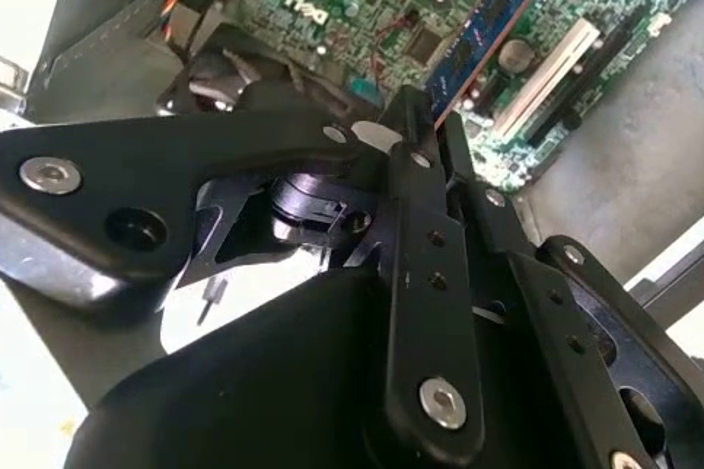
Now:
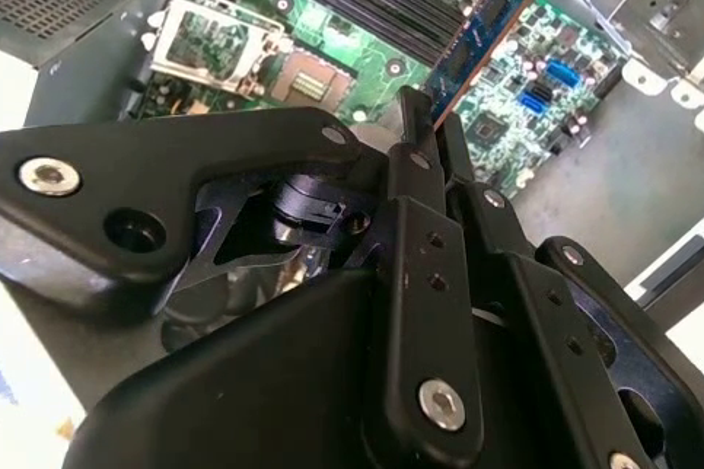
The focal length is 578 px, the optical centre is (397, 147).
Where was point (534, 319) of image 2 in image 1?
on the gripper
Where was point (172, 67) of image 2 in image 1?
out of view
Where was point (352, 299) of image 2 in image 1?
on the gripper
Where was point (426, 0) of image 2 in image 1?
out of view
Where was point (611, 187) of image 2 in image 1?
out of view
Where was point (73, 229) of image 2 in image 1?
on the gripper
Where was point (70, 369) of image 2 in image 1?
on the gripper
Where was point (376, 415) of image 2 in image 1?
on the gripper
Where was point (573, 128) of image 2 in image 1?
out of view
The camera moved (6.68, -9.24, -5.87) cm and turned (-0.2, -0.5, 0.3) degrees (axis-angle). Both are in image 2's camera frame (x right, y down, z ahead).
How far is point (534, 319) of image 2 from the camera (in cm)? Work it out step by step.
Match in image 1: it moves with the camera, so can't triangulate
Depth ≈ 8.3 cm
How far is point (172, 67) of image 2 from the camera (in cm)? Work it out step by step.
Match in image 1: out of view, so can't triangulate
Depth ≈ 32.8 cm
